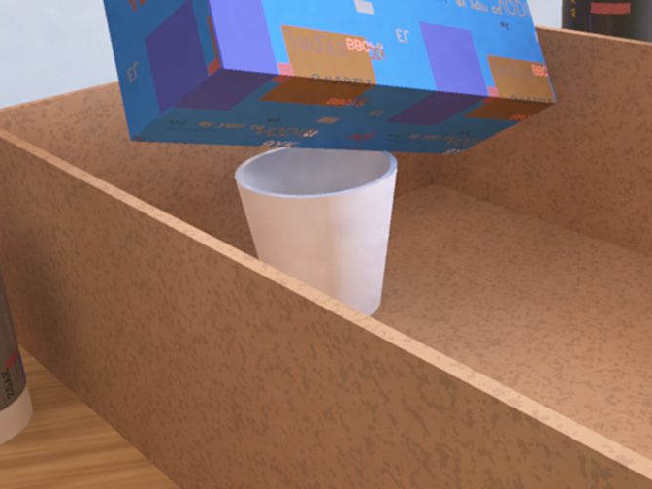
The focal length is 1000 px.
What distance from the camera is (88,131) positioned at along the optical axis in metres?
0.508

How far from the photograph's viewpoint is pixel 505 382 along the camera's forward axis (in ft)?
1.451

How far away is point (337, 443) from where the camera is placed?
0.937 feet

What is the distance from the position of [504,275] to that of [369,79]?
17.2 centimetres

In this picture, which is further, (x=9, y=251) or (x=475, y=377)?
(x=9, y=251)

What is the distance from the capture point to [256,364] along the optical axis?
1.018ft

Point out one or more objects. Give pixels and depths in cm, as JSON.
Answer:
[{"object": "cup", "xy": [322, 225], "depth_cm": 46.8}]

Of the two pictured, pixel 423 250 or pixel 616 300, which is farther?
pixel 423 250

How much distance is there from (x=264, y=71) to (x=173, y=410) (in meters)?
0.133

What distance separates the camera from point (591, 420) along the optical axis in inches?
16.18

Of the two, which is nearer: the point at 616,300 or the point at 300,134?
the point at 300,134

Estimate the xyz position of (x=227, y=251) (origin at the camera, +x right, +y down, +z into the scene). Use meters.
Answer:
(-0.030, 0.002, 0.307)

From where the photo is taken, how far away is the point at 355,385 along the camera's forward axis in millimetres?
268

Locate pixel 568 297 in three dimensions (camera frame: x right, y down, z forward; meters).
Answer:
(0.125, 0.027, 0.511)

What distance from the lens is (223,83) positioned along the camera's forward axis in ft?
1.244

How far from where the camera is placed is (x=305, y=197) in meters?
0.460

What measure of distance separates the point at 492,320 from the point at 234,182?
0.566 feet

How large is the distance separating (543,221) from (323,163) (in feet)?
0.505
